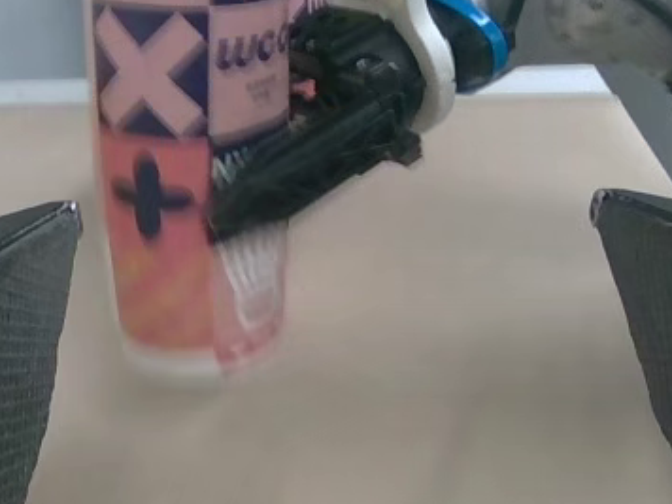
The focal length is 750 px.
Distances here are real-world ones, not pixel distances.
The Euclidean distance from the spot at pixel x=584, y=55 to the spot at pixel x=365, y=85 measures 12.1 centimetres.
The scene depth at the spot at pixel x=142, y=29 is 21.7 centimetres.
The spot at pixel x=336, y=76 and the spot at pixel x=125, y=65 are 7.6 centimetres apart.
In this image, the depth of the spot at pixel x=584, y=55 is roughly 32.7 centimetres.
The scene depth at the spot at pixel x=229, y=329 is 27.5 centimetres.
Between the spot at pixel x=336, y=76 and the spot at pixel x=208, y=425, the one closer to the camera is the spot at pixel x=336, y=76.
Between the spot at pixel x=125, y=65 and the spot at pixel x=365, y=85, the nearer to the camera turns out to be the spot at pixel x=125, y=65.
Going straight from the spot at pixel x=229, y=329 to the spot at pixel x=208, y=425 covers 6.8 centimetres.
